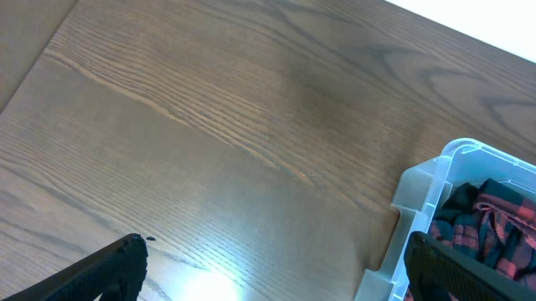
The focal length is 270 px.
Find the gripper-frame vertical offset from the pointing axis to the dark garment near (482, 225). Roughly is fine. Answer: Move 15 cm down.
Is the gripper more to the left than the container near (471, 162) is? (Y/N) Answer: Y
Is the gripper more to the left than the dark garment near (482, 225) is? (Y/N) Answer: Y
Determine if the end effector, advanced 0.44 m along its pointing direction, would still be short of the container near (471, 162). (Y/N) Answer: N
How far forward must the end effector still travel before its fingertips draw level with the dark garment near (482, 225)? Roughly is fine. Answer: Close to 19 cm.
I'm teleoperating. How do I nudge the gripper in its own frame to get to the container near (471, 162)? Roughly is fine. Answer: Move 25 cm right, 8 cm down and 22 cm forward.
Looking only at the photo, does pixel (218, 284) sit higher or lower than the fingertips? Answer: In the photo, pixel (218, 284) appears lower than the fingertips.
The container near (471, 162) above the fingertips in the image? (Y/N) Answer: Y.
